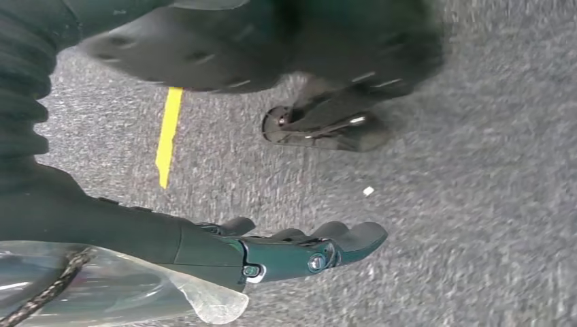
Operator: How far away from the viewer does point 446,181 sit?
Robot: 51.4 cm or so.
Operator: How far is point 349,136 away from point 456,211?
Robot: Straight line: 21.8 cm.
Operator: does the camera sit more than 34 cm from point 456,211
Yes or no?
Robot: yes
Operator: In this photo, does point 349,136 lie less than 95 cm from the point the shot was taken from? Yes or no?
Robot: yes
Operator: Give me the depth of point 446,253.
Robot: 49.1 cm.
Operator: Tell me the distance between the camera and point 337,155.
Robot: Around 57.2 cm.
Operator: Compute the depth of point 437,204 in camera coordinates.
Robot: Its depth is about 51.0 cm.
Operator: What's the camera depth reading for point 414,99?
Robot: 55.8 cm, roughly.
